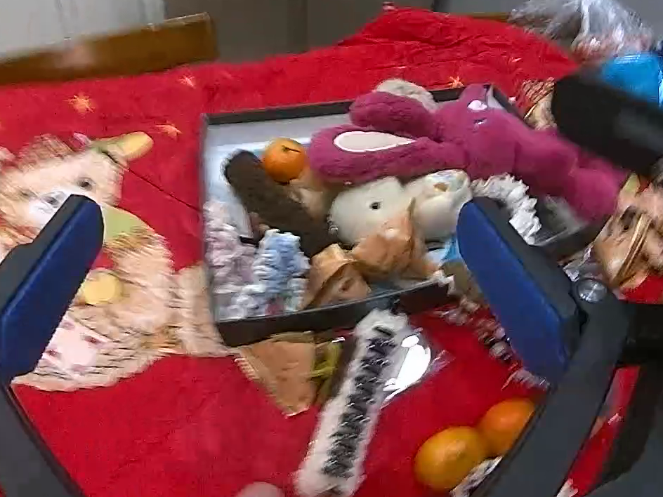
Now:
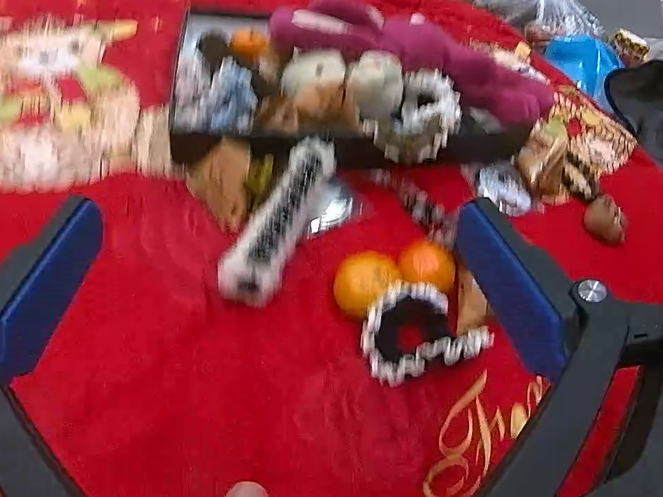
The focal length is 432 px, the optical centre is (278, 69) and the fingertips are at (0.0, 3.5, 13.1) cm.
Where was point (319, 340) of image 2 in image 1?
out of view
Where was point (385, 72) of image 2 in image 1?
[452, 194]
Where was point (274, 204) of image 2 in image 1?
[345, 397]
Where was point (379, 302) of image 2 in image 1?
[464, 482]
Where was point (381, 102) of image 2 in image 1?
[449, 227]
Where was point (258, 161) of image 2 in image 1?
[322, 346]
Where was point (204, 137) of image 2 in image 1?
[256, 323]
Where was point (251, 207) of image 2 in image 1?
[319, 393]
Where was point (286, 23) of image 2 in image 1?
[330, 147]
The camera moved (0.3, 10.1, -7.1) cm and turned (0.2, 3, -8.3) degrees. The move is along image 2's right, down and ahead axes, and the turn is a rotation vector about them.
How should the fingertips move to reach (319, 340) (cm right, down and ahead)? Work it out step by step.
In image 1: out of view, so can't triangulate
Depth by eye ≈ 20.0 cm
Right of the camera ≈ 2.2 cm
Down from the camera ≈ 14.7 cm
Offset = (right, down, depth) − fingertips = (2.2, 14.7, 20.0) − (0.0, 3.5, 13.1) = (2.2, 11.2, 6.9) cm
Is that point where the fingertips would close? no
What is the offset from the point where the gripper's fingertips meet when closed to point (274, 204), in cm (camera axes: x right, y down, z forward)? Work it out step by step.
In image 1: (345, 397)
Lens distortion: too large to triangulate
Depth by eye ≈ 25.7 cm
Right of the camera ≈ -0.2 cm
Down from the camera ≈ 8.3 cm
Offset = (right, down, depth) − fingertips = (-0.2, 8.3, 25.7) − (0.0, 3.5, 13.1) = (-0.2, 4.8, 12.6) cm
Is that point where the fingertips would close? no
